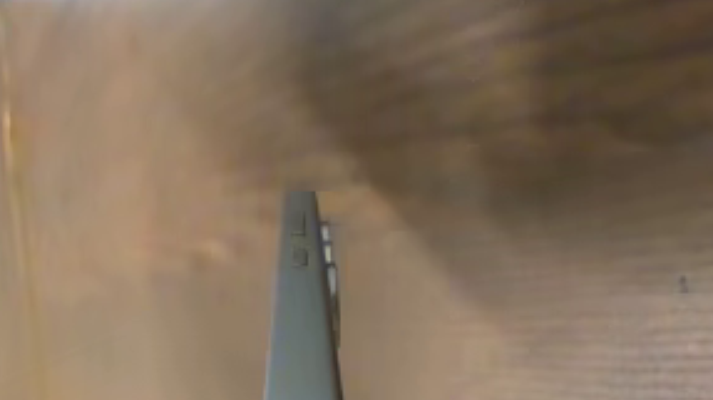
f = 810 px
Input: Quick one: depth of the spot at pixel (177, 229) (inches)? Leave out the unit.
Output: 19.1
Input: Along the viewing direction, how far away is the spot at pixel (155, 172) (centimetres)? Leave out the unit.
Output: 51.2
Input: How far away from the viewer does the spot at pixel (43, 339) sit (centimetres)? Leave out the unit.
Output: 80.8
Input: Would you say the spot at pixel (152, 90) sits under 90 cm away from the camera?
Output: Yep
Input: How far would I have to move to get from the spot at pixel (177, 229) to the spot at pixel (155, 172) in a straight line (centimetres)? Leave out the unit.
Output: 4.9
